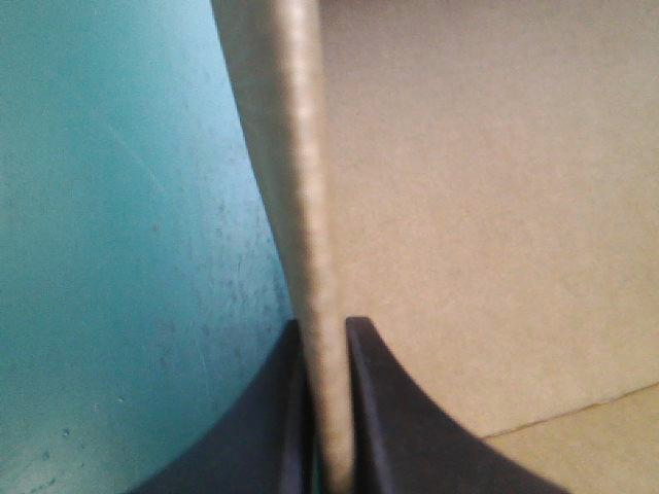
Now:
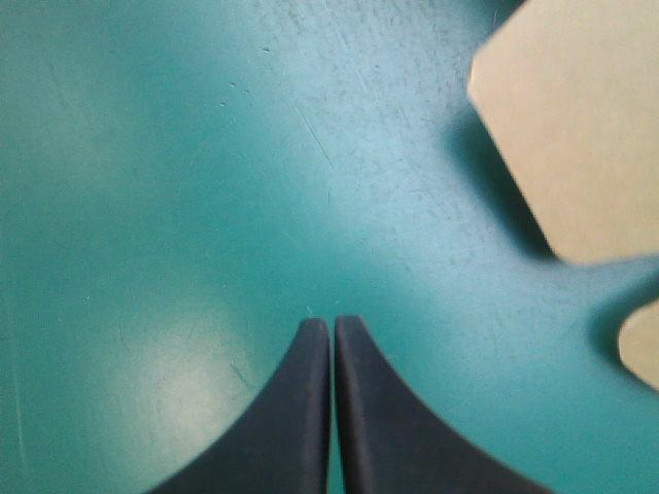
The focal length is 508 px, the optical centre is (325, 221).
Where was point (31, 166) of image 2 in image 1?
out of view
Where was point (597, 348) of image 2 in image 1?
out of view
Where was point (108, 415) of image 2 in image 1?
out of view
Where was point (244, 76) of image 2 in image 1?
[73, 428]
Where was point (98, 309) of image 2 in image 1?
out of view
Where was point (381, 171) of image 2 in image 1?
out of view
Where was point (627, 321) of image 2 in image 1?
out of view
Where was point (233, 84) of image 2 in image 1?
[56, 436]
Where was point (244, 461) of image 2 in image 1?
on the gripper
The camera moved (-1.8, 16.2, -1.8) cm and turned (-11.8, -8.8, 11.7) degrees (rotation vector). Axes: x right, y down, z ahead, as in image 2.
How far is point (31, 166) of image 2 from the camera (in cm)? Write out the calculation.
Same point in image 1: out of view, so can't triangulate
Estimated depth: about 33.6 cm
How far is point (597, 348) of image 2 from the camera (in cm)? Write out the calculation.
Same point in image 1: out of view, so can't triangulate
Estimated depth: about 28.2 cm
